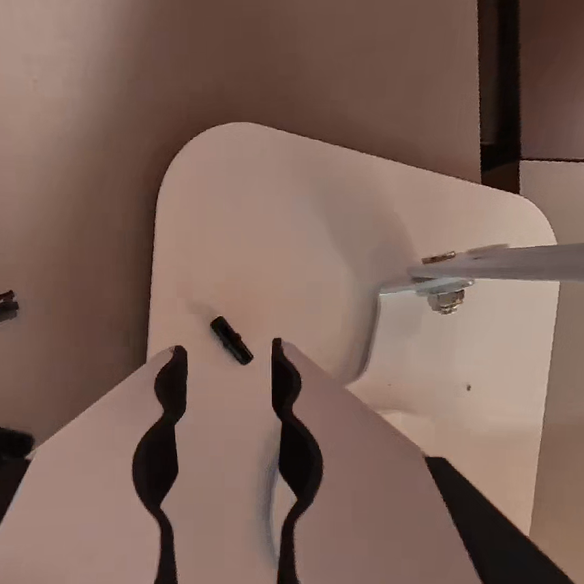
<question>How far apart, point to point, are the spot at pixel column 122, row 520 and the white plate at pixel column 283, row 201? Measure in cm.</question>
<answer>12.3</answer>
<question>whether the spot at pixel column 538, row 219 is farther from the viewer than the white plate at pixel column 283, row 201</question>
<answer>yes</answer>
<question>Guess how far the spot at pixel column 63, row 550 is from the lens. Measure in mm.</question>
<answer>67</answer>
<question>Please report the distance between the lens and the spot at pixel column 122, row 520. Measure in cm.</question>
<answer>7.3</answer>
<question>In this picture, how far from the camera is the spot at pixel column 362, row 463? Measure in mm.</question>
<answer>91</answer>
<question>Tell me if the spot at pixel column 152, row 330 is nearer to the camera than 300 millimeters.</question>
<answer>yes</answer>
